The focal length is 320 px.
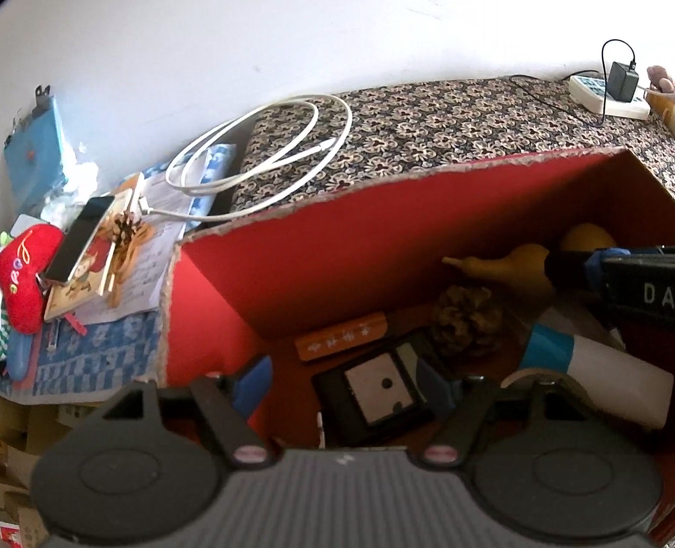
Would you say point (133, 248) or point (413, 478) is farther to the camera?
point (133, 248)

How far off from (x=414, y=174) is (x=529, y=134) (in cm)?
32.9

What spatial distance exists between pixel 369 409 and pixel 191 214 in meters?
0.33

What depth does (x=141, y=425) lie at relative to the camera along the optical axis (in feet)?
0.20

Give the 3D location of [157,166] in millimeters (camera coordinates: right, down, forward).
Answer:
(-331, -198, 507)

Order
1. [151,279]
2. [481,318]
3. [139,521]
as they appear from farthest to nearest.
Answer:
[151,279]
[481,318]
[139,521]

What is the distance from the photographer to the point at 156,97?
46.3 centimetres

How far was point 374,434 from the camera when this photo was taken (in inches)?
7.16

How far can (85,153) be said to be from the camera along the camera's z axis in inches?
19.52

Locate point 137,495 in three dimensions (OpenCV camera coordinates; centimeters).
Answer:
(-3.7, 4.0, 4.1)

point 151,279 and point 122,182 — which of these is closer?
point 151,279

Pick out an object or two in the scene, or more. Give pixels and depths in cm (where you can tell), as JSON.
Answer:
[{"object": "red plush", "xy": [22, 270]}, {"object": "phone", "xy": [83, 238], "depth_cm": 38.0}, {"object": "orange bar", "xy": [342, 336], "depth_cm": 23.3}, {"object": "blue band", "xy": [549, 348]}, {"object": "pine cone", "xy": [468, 318], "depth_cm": 19.5}, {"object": "yellow gourd", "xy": [512, 264], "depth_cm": 18.8}]

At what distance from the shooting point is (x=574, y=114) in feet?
1.21

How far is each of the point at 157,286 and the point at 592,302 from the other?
412 millimetres

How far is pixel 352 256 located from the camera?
0.19m

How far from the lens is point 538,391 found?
7.5 centimetres

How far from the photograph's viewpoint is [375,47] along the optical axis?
440 mm

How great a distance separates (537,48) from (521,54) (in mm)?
38
